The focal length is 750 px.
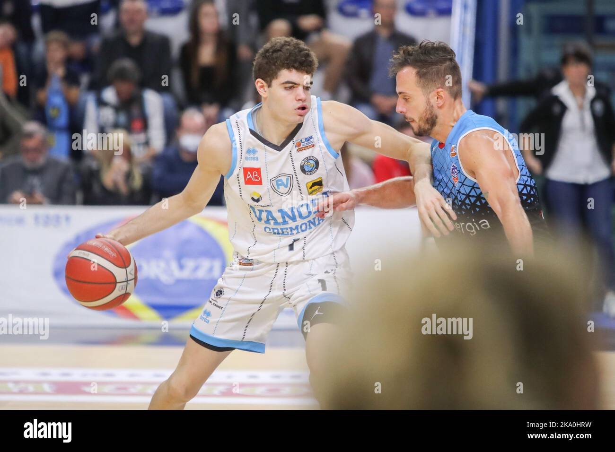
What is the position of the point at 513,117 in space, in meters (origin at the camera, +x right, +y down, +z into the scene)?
(2.47, -1.30, 8.94)

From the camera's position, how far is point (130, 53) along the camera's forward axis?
29.0 ft

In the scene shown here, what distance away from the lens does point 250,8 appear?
881 centimetres

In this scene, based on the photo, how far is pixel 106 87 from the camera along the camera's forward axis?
8.69 metres

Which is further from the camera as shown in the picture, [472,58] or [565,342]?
[472,58]

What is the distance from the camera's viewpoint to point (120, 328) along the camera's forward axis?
764 centimetres

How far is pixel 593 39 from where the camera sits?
905 centimetres

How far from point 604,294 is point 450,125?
4.41 m

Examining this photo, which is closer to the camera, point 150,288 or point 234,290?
point 234,290

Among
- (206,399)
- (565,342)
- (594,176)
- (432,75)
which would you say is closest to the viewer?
(565,342)

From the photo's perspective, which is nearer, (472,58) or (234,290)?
(234,290)

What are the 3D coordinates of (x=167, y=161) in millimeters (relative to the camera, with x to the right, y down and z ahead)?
(-1556, -711, 8281)

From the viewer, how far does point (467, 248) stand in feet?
12.6

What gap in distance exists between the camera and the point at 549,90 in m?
7.99

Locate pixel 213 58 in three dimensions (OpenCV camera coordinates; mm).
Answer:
(-1088, -1943, 8648)

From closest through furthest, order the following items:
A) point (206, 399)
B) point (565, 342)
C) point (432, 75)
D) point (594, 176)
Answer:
point (565, 342) → point (432, 75) → point (206, 399) → point (594, 176)

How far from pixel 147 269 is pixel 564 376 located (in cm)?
542

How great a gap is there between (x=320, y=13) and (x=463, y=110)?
16.5 ft

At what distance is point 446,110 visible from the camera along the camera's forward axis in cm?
409

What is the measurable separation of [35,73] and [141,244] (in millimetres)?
2841

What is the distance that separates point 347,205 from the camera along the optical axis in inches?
163

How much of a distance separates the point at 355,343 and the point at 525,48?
6.59 meters

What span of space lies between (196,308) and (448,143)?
435 centimetres
